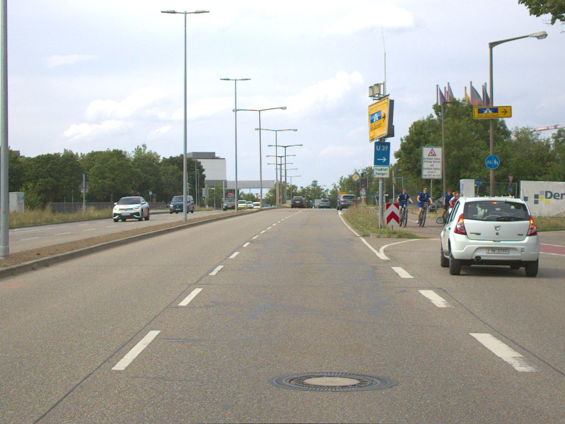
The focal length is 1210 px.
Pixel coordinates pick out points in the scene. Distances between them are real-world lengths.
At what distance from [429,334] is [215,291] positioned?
21.2 ft

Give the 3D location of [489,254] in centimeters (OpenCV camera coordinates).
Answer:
(387, 78, 2255)

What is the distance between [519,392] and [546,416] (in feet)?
3.50

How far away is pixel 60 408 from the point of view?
8.68 metres

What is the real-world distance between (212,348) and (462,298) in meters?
7.33

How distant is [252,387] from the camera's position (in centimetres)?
971

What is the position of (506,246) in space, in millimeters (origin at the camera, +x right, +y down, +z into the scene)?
(4166, 636, 22481)

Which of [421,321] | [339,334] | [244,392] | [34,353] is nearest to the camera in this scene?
[244,392]

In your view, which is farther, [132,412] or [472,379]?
[472,379]

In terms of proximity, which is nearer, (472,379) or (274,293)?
(472,379)

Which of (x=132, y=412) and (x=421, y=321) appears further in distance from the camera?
(x=421, y=321)

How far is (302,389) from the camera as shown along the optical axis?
32.0 ft

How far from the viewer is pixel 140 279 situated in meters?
22.0

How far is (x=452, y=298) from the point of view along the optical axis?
18.5 meters

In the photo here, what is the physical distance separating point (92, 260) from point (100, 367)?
17737 millimetres

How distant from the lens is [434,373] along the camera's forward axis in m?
10.5

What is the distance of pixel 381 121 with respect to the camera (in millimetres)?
46236

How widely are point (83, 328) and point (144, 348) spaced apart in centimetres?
219

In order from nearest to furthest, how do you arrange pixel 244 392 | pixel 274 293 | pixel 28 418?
pixel 28 418 → pixel 244 392 → pixel 274 293

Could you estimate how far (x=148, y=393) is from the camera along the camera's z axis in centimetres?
931

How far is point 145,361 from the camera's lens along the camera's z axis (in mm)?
11155

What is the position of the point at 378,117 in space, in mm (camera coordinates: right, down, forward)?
(3640, -3569, 45881)

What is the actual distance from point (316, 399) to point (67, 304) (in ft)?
28.0
